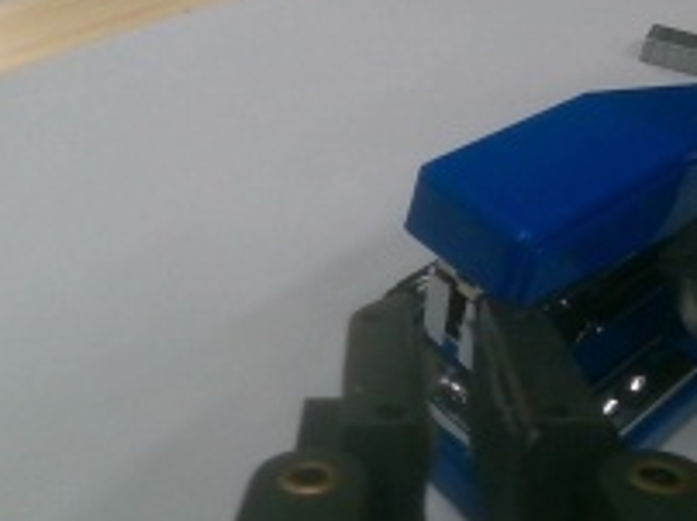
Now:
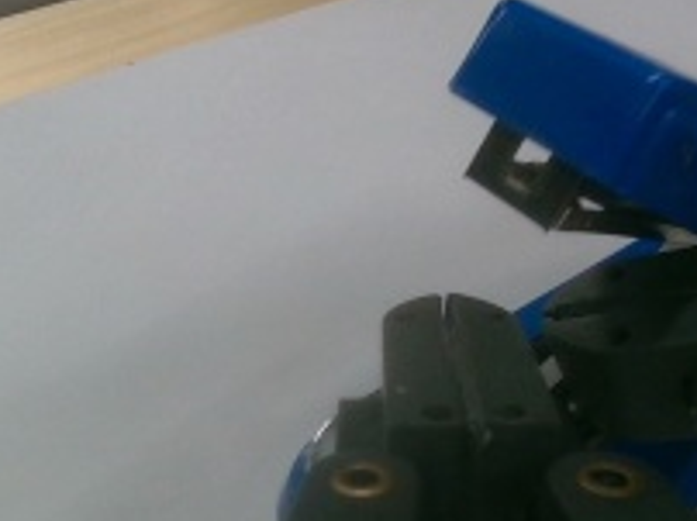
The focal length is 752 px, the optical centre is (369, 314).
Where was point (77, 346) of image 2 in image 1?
[152, 249]
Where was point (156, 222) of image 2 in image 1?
[216, 147]
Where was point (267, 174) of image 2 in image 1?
[314, 105]
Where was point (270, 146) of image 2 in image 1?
[316, 82]
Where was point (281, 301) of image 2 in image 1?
[331, 211]
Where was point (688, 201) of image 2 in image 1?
moved
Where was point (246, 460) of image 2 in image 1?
[306, 338]
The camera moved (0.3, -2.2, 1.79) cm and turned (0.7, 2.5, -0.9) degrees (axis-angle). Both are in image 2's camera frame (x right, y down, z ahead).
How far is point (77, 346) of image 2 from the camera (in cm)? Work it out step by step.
In image 1: (152, 249)
Lens distortion: small
With the camera's turn undone = (152, 249) rotated by (-0.7, -2.5, 0.9) degrees = (117, 254)
Shift in y = 254 - 346 = -92 px
Pixels from centre = 254 - 314 = -60 px
Depth = (focal length * move down - pixels from centre * move ahead) / shift = (752 * (-2.2) - (-60) * 1.79) / (-92) = (-1654.4 - (-107.4)) / (-92) = -1547 / (-92) = 16.8 cm
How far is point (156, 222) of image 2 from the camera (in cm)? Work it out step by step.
In image 1: (216, 147)
Lens distortion: small
With the camera's turn undone = (216, 147) rotated by (-0.7, -2.5, 0.9) degrees = (185, 152)
Shift in y = 152 - 222 = -70 px
Pixels from centre = 152 - 314 = -162 px
Depth = (focal length * move down - pixels from centre * move ahead) / shift = (752 * (-2.2) - (-162) * 1.79) / (-70) = (-1654.4 - (-289.98)) / (-70) = -1364.42 / (-70) = 19.5 cm
